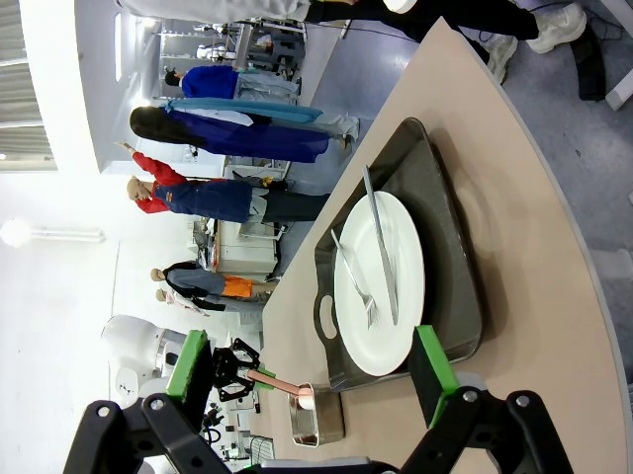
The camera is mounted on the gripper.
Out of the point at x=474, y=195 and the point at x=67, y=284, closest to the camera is the point at x=474, y=195.
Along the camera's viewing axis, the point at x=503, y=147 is 0.31 m out.
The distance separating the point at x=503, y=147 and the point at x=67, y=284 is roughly 5.55 m.
